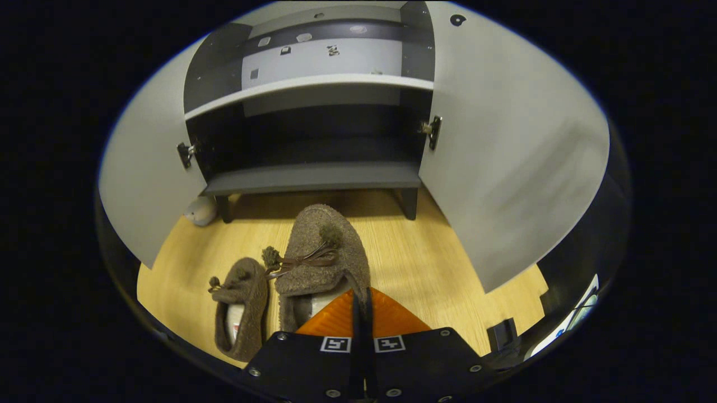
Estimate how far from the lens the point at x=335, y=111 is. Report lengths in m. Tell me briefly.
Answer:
Looks like 0.457 metres.
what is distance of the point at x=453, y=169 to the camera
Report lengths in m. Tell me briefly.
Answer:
It's 0.203 metres away.
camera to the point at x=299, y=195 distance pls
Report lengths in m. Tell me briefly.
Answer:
Somewhere near 0.415 metres.
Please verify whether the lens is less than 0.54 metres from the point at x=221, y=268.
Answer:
yes
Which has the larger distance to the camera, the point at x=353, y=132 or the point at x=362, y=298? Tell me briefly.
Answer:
That's the point at x=353, y=132.
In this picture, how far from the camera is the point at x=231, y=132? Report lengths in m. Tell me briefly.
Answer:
Around 0.364 metres.
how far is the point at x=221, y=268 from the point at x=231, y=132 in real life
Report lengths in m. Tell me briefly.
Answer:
It comes to 0.399 metres.
